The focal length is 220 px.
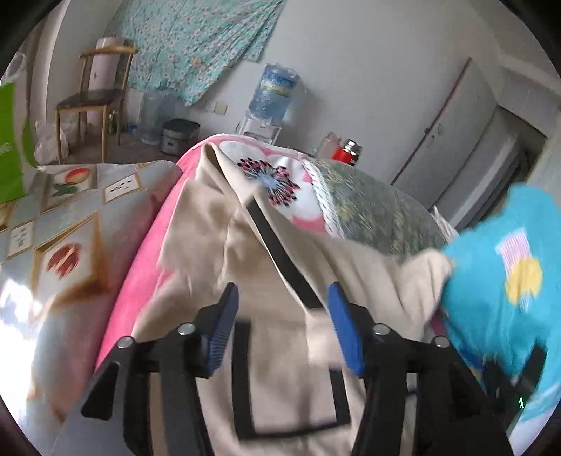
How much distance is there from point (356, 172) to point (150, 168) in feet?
1.28

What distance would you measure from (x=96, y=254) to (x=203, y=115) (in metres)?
1.52

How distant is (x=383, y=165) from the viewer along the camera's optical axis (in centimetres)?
174.0

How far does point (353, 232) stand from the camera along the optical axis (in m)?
0.35

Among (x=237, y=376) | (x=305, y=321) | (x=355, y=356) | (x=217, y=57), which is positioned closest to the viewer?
(x=355, y=356)

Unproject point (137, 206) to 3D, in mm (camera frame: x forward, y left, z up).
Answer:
(233, 182, 36)

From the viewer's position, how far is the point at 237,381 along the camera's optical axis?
0.14 meters

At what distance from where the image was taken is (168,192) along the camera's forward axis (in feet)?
0.94

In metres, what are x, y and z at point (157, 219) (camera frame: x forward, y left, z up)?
(0.240, 0.153, 0.018)

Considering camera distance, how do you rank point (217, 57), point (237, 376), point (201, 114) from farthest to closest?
1. point (201, 114)
2. point (217, 57)
3. point (237, 376)

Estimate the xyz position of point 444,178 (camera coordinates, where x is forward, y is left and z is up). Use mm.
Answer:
(1800, -1768, 602)

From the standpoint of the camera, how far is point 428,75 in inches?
44.65

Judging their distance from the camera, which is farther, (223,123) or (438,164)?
(438,164)

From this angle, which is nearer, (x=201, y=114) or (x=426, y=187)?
(x=201, y=114)

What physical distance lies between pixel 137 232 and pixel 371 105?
1.75 metres

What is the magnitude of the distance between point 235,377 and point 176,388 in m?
0.13

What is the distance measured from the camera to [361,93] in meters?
1.31

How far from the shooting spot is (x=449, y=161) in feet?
5.42

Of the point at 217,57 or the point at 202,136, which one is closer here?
the point at 217,57

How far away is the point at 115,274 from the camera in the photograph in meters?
0.18

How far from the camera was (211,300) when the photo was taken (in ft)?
0.56

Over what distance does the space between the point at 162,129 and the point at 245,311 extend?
138.2cm

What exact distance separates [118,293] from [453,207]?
9.922ft
